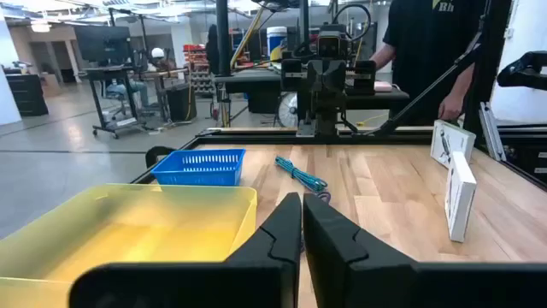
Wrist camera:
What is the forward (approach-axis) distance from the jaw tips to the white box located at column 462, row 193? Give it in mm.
Around 200 millimeters
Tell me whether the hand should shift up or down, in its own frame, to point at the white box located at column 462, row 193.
Down
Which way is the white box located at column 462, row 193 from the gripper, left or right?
Right
